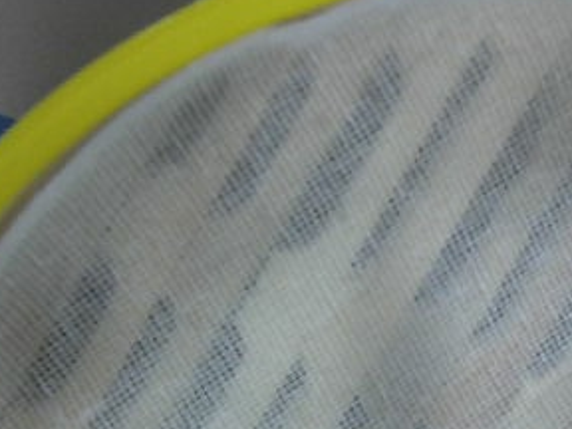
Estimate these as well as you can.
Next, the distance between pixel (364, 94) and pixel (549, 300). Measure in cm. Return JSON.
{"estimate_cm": 5.5}
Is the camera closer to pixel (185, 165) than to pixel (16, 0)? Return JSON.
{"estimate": true}
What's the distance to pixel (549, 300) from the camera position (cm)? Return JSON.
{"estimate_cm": 17.8}
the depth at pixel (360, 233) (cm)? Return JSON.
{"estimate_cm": 17.6}
